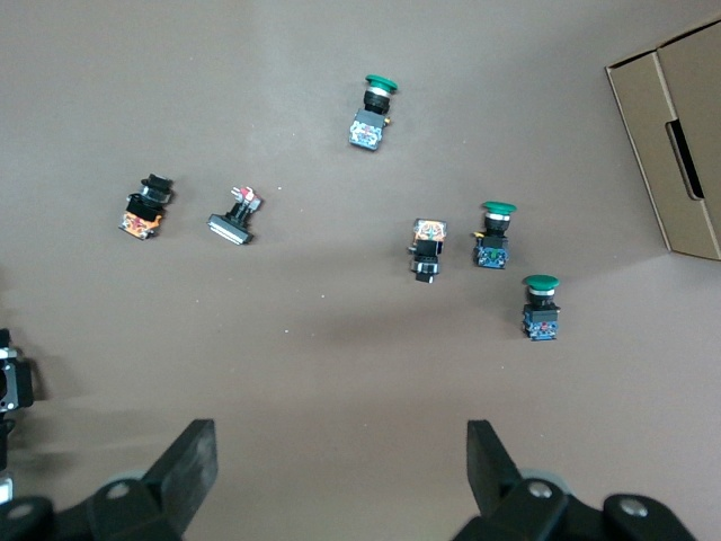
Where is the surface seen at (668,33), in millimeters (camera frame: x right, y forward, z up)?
(351, 497, 275)

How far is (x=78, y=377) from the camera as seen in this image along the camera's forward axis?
58.7cm

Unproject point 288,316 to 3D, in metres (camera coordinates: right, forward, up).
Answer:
(-0.097, 0.567, -0.057)

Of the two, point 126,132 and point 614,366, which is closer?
point 126,132

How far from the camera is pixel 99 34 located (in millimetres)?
500

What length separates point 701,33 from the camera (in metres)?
0.370

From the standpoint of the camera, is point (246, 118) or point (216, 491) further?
point (216, 491)

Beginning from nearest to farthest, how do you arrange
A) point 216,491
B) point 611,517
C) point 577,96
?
point 611,517 → point 577,96 → point 216,491

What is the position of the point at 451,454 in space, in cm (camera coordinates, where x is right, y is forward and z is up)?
(12.2, 60.6, -25.5)

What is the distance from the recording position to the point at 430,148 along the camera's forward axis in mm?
523

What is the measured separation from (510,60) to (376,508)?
2.029 feet

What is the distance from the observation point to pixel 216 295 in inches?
22.13

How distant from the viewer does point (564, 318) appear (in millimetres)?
565

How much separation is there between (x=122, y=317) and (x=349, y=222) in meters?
0.324

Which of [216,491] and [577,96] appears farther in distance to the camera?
[216,491]

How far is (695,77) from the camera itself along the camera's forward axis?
39.2cm

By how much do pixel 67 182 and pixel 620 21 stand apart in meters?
0.685

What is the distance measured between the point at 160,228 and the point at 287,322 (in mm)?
199

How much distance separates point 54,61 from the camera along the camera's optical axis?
506 millimetres

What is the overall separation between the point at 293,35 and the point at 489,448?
20.00 inches

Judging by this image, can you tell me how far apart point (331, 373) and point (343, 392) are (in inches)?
1.24

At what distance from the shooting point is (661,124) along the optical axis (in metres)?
0.457

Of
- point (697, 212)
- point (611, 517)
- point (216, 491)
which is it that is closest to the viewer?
point (611, 517)
